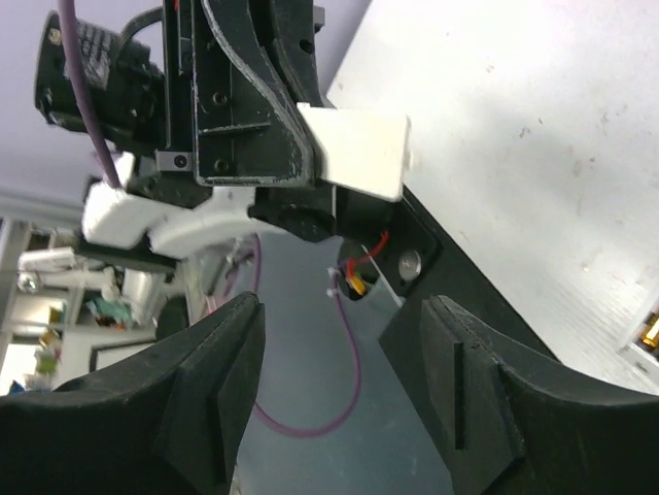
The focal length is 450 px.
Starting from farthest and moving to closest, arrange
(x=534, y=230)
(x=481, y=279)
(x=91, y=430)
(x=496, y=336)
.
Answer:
1. (x=481, y=279)
2. (x=534, y=230)
3. (x=496, y=336)
4. (x=91, y=430)

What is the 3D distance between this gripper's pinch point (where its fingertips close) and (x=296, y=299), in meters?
0.493

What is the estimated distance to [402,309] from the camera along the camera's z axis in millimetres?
440

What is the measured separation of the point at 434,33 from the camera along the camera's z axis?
1.586 ft

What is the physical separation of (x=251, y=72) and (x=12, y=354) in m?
3.261

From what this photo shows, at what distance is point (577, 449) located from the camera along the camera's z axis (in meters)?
0.056

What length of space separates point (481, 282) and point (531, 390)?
1.027 feet

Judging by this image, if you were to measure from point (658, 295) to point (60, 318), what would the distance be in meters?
3.355

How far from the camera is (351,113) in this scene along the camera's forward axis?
141mm

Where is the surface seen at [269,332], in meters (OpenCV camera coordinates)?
(-0.091, 0.130, 0.691)

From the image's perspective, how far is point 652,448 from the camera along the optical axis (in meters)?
0.046

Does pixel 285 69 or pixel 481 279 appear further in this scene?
pixel 481 279

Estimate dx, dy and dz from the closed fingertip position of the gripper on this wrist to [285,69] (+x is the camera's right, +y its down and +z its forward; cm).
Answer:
(-2.3, -9.3, 3.9)

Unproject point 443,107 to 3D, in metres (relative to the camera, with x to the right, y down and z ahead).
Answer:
(0.116, -0.142, 0.448)

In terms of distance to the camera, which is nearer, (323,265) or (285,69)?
(285,69)

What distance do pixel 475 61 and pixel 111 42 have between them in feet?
1.040

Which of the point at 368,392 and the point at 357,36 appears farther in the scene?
the point at 357,36

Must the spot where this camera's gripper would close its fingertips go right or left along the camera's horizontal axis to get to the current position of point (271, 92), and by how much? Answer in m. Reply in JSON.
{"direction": "left", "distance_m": 0.026}

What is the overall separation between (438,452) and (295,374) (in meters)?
0.268

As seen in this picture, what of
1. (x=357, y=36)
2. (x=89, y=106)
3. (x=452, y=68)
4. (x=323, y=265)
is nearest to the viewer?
(x=89, y=106)

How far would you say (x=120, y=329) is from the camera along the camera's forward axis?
119.75 inches

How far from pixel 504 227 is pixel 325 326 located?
27.1 cm

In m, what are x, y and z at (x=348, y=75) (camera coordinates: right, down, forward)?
(0.028, -0.243, 0.631)

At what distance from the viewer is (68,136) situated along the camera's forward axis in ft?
2.019

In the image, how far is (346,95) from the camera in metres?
0.625

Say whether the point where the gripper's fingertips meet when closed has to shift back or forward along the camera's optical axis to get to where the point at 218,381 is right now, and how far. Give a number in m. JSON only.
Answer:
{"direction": "back", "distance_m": 0.039}

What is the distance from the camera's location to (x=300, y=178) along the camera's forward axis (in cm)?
15.5
